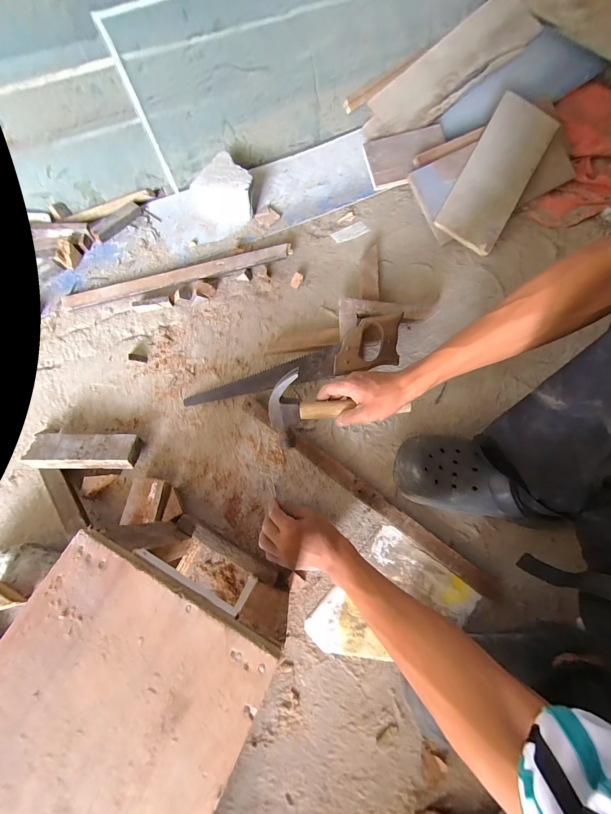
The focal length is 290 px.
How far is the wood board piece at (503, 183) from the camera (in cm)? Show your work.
Opposite edges: (535, 105), (458, 242)
Real size ≈ 36.2 cm
Apparent size = √((535 - 458)² + (242 - 105)²) = 157 px
Depth = focal length · real size / apparent size = 290 · 36.2 / 157 = 66.9 cm
